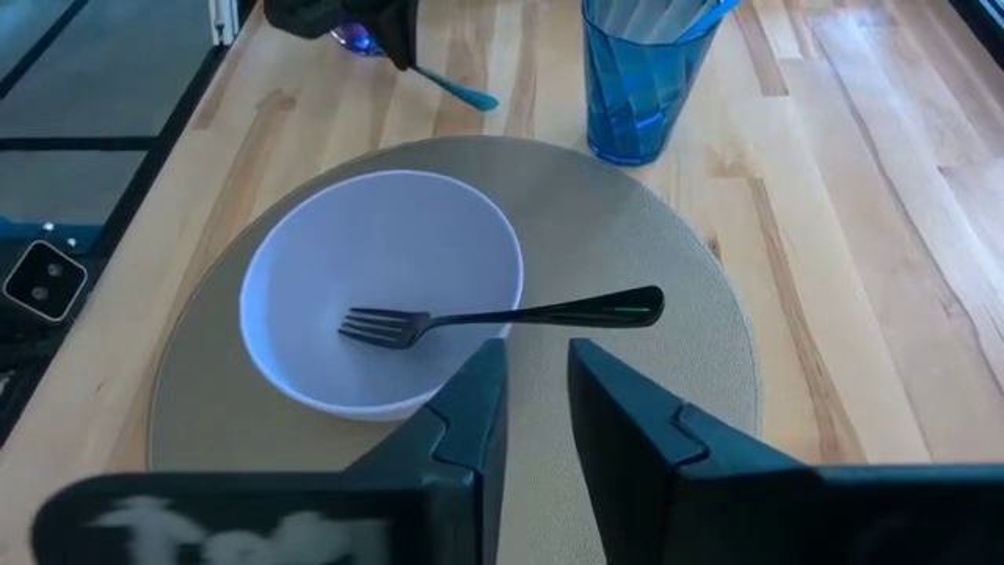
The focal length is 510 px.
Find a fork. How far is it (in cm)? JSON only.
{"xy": [629, 308], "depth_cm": 20.4}
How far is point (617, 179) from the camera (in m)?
0.394
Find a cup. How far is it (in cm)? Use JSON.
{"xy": [643, 68], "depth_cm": 32.0}
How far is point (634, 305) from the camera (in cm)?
20.3
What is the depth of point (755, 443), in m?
0.064
